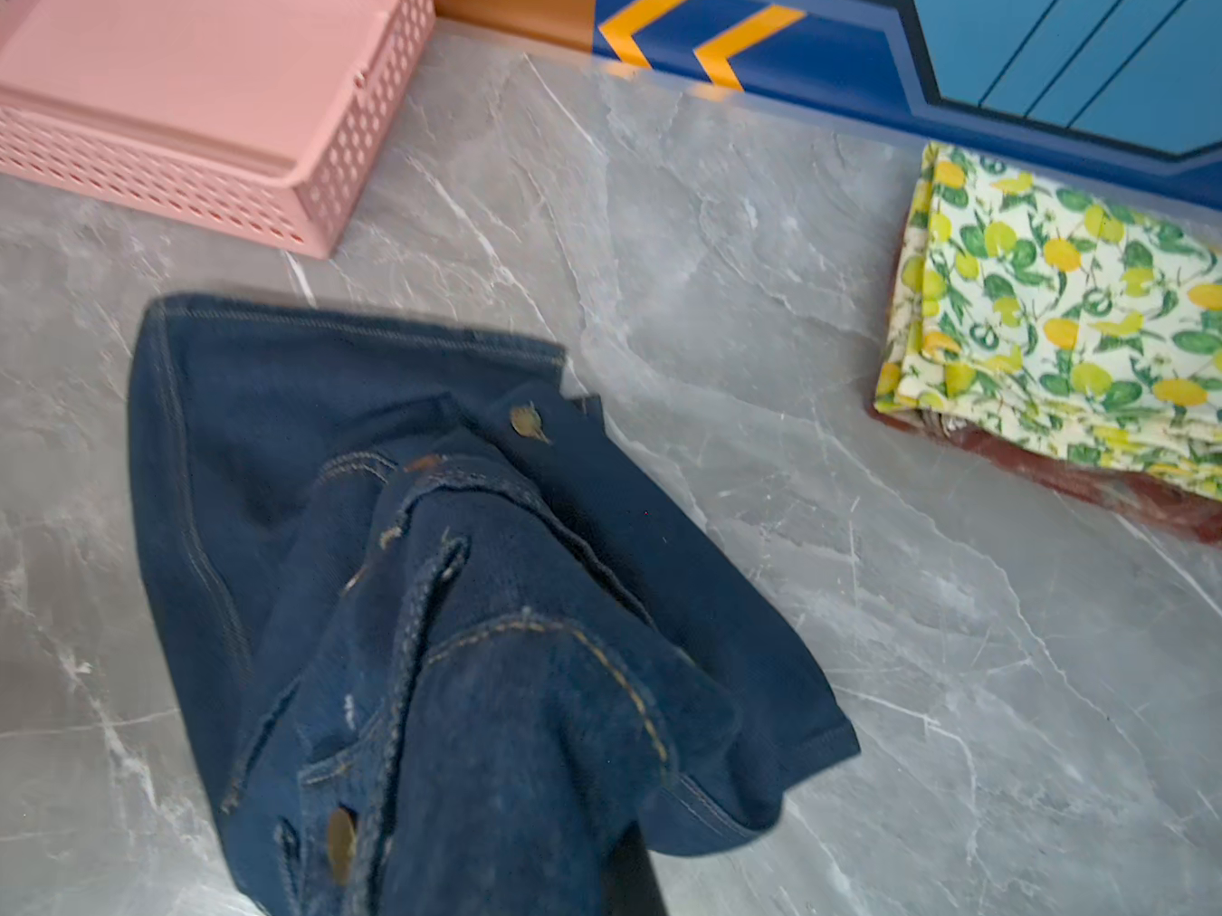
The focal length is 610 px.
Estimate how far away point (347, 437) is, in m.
0.384
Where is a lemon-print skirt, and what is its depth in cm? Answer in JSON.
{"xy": [1081, 331], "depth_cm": 37.8}
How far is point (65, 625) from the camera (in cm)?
35.3
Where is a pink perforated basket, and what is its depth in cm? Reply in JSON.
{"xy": [163, 71], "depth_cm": 47.9}
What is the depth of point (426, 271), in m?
0.439
